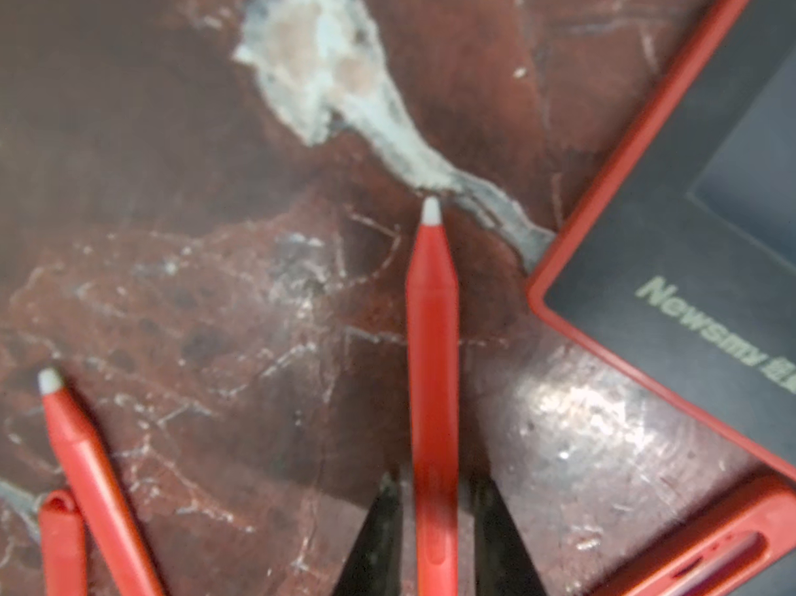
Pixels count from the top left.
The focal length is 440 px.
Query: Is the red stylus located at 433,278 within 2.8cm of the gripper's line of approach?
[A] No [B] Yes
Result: A
